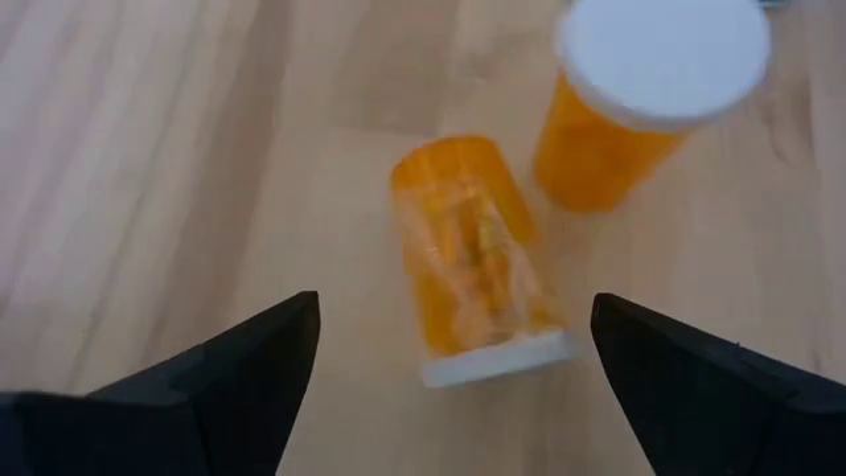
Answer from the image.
Give the distance from the end effector fingertips to the orange bottle at 662,58. Answer in inches. Digits only.
3.0
